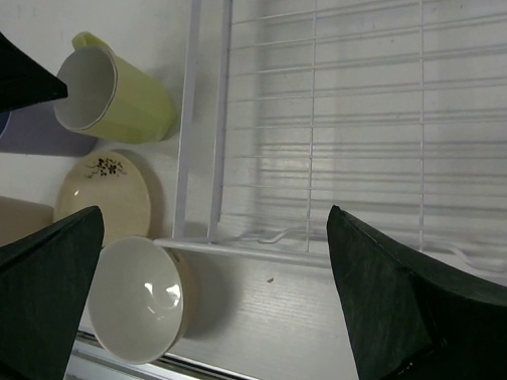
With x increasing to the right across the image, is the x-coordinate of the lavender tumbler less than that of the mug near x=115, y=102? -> yes
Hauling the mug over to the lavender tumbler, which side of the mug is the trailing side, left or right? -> right
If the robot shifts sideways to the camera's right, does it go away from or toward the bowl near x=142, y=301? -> away from
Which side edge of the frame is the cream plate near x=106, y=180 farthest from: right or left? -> right
